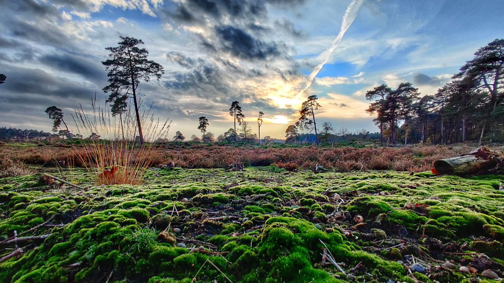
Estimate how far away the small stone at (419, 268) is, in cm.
171.0
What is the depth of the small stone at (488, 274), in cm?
157.1
